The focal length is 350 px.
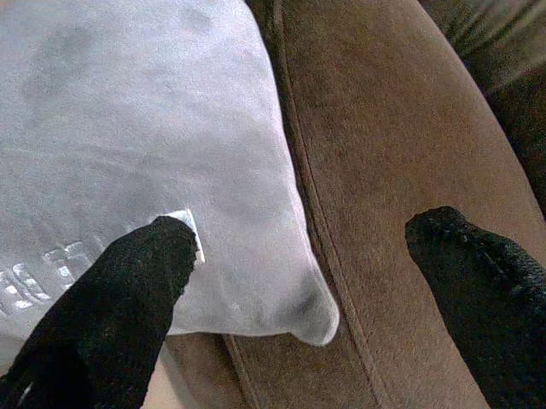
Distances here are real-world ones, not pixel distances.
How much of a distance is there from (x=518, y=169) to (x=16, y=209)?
339 mm

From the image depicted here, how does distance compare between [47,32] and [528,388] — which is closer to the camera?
[528,388]

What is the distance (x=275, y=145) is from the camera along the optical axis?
0.163 metres

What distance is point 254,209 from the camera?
0.149m

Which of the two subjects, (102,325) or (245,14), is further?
(245,14)

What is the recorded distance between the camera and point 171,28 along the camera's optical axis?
0.562 feet

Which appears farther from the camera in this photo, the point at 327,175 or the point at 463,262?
the point at 327,175

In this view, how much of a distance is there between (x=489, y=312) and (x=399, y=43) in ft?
0.757

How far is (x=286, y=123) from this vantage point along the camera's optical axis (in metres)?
0.222

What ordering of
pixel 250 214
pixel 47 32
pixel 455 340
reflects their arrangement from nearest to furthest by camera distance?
pixel 455 340 → pixel 250 214 → pixel 47 32

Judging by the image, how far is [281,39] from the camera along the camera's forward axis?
242 mm

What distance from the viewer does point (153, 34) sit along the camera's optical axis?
0.556ft

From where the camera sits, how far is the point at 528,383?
0.062 m

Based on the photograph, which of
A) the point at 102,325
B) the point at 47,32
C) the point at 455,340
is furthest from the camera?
the point at 47,32

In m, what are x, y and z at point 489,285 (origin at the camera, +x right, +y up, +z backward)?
(0.045, -0.017, -0.070)

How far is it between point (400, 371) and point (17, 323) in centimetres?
20.8

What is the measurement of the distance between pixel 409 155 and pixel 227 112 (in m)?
0.118

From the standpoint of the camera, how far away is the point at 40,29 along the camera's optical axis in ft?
0.611

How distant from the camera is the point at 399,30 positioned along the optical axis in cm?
25.7

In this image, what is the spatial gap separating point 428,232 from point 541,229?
235 millimetres

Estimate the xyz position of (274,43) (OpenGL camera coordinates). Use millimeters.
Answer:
(4, 113, -245)

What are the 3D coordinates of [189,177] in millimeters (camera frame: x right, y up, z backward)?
(-33, 11, -148)
